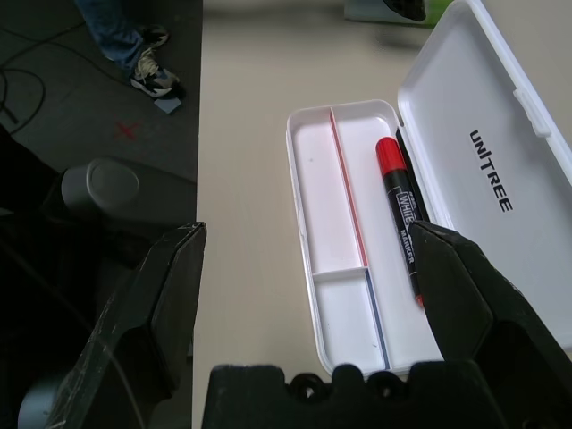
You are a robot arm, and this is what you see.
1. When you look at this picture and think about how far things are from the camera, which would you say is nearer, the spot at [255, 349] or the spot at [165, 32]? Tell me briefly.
That would be the spot at [255, 349].
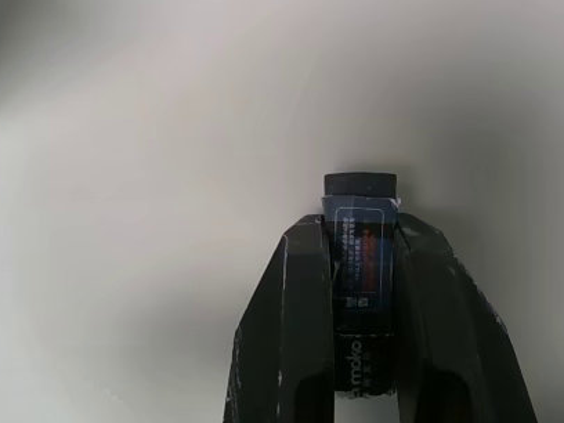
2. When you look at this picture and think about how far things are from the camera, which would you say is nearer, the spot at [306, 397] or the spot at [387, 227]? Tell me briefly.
That would be the spot at [306, 397].
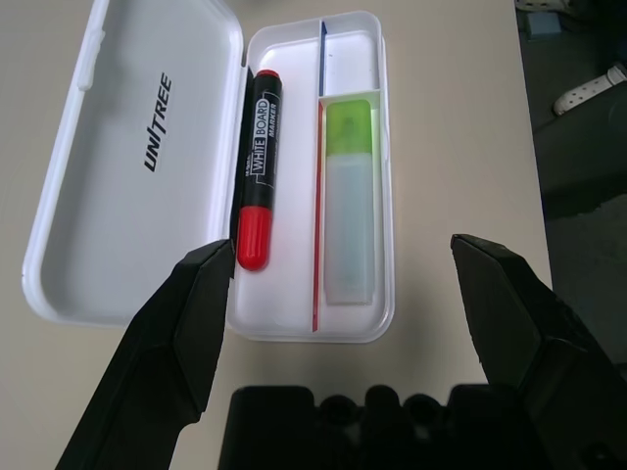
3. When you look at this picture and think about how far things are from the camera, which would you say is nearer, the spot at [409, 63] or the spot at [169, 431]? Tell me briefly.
That would be the spot at [169, 431].
